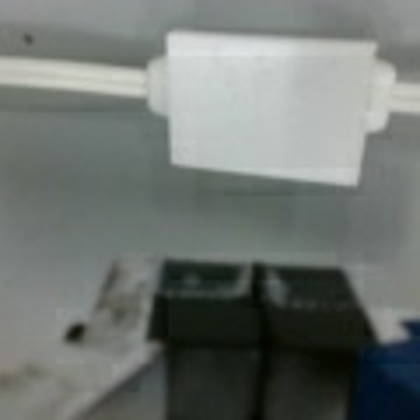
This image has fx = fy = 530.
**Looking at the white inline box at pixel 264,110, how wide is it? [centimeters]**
3.0 cm

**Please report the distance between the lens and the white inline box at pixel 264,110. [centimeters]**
11.5 cm

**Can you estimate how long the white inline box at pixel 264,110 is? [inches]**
2.3 in

